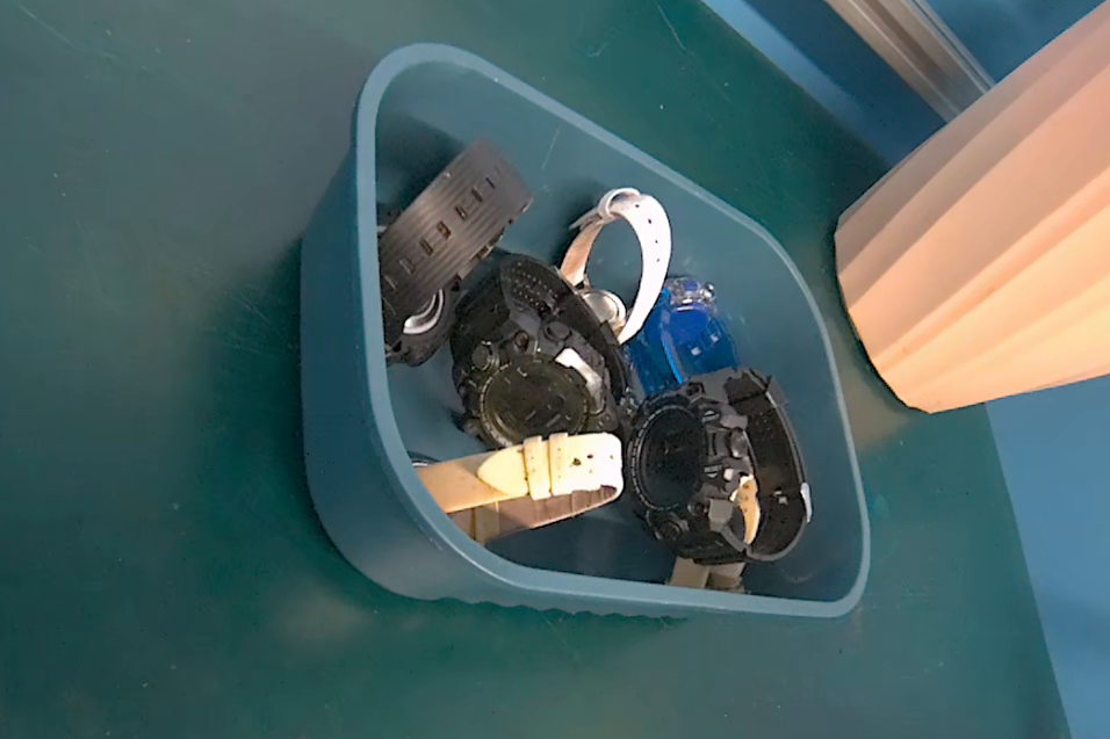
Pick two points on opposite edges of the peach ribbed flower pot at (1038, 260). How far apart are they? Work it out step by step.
True size ≈ 17.0 cm
Edge pixels: (972, 105), (1086, 378)
Size in the image = √((1086 − 972)² + (378 − 105)²) = 296 px
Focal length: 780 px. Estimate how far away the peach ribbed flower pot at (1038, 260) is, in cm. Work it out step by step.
Distance from the camera = focal length × true size ÷ size in the image = 780 × 17.0 ÷ 296 = 44.8 cm
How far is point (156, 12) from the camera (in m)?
0.25
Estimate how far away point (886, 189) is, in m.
0.50
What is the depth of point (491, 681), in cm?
26.5
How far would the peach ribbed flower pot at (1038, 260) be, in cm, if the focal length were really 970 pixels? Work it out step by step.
Distance from the camera = focal length × true size ÷ size in the image = 970 × 17.0 ÷ 296 = 55.7 cm
